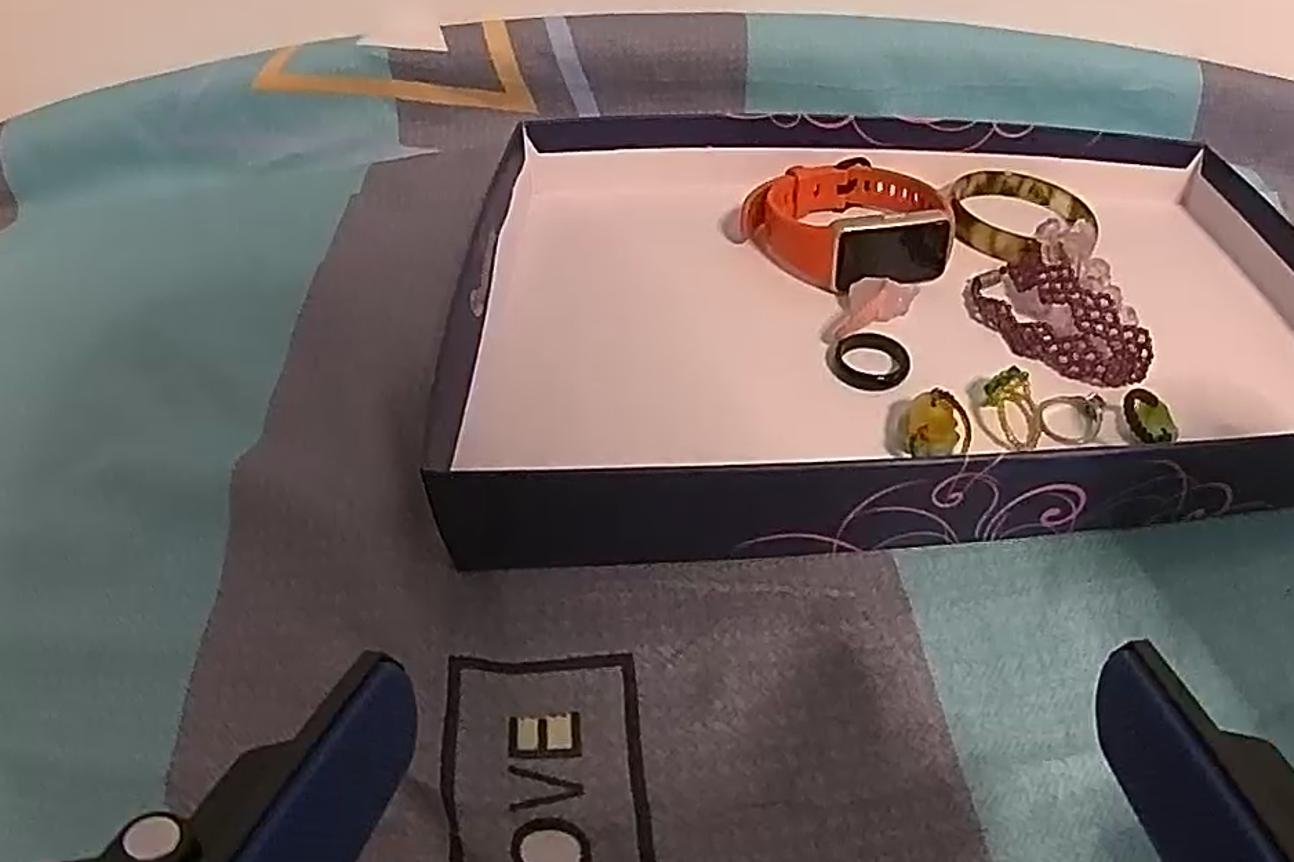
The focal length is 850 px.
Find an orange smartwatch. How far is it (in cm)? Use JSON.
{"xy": [902, 244], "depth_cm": 26.8}
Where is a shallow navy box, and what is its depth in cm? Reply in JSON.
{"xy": [635, 393], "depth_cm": 23.3}
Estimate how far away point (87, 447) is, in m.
0.203
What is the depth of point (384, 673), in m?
0.098
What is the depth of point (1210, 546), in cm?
20.2
